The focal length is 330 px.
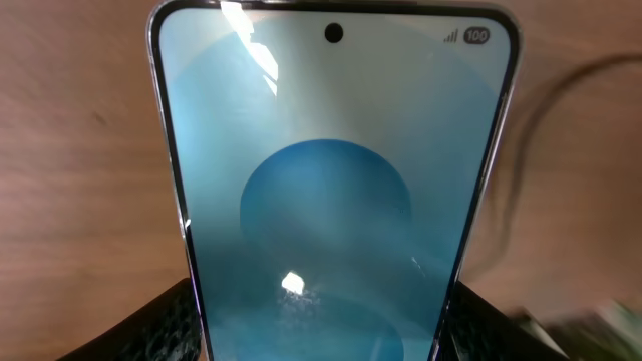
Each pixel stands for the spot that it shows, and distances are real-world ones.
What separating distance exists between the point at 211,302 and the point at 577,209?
37.6 centimetres

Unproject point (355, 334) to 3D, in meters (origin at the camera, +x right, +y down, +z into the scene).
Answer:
(0.010, 0.044, 0.093)

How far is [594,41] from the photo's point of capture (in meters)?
0.200

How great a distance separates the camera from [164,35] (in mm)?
62

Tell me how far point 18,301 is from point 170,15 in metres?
0.216

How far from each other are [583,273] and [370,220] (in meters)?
0.530

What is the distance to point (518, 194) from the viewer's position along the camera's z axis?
0.907ft

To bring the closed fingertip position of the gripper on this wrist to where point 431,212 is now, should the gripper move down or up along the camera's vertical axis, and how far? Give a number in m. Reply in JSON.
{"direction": "up", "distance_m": 0.027}

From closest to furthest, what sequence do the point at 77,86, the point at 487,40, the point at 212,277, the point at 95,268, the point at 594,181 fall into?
the point at 487,40 → the point at 212,277 → the point at 77,86 → the point at 95,268 → the point at 594,181

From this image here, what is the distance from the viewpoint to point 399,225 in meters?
0.078

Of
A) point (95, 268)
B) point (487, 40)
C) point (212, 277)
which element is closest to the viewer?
point (487, 40)

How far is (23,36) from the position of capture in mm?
115

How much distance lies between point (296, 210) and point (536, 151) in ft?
0.803

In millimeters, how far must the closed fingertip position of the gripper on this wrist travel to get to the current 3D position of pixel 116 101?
118

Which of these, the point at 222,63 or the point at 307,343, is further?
the point at 307,343

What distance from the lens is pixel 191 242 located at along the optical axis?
0.266 ft

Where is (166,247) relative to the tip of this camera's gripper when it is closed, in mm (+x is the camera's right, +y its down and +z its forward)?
(-92, 6, 99)

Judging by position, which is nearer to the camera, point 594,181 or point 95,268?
point 95,268

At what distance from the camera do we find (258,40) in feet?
0.203

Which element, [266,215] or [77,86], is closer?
[266,215]

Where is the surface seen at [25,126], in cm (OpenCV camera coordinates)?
(-12.2, -2.3, 13.3)

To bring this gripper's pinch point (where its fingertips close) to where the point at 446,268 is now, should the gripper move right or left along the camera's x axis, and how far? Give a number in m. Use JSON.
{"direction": "right", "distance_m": 0.033}

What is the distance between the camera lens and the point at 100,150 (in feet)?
0.485

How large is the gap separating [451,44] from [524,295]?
48.3 cm

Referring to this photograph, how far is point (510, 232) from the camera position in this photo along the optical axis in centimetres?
31.3

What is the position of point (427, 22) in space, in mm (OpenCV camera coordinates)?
(20, -30, 60)

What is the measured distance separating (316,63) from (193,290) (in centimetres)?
6.6
